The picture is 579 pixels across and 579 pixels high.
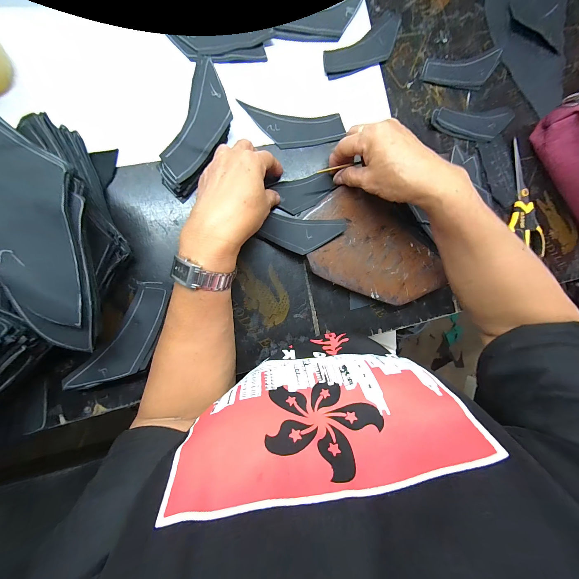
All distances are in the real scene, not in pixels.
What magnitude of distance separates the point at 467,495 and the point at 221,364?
0.206 m

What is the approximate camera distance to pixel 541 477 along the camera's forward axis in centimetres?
13.6

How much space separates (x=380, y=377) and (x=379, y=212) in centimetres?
21.2

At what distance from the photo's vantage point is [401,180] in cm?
24.0

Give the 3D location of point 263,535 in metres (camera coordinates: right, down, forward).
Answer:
(-0.014, 0.130, 0.129)

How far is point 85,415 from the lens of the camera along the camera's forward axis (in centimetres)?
27.7

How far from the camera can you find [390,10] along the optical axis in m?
0.339

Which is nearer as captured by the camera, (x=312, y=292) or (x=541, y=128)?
(x=312, y=292)

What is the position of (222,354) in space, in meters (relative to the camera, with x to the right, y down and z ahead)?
(-0.068, 0.066, 0.247)

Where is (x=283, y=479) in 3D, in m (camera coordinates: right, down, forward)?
(-0.003, 0.119, 0.153)

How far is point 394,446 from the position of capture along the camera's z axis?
172mm

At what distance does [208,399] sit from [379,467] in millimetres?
160

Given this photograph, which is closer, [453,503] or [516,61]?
[453,503]

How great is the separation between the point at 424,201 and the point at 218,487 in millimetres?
290

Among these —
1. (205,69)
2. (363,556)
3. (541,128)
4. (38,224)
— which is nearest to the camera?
(363,556)

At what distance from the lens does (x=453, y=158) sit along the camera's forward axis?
1.113ft

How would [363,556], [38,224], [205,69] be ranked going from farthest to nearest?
[205,69]
[38,224]
[363,556]

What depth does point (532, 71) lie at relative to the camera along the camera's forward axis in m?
0.381

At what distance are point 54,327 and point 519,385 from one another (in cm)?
40.1

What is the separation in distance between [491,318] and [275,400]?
0.257 m

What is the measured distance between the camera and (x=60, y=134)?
24.6 cm

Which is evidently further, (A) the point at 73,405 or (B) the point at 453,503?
(A) the point at 73,405

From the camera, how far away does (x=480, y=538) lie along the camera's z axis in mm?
123
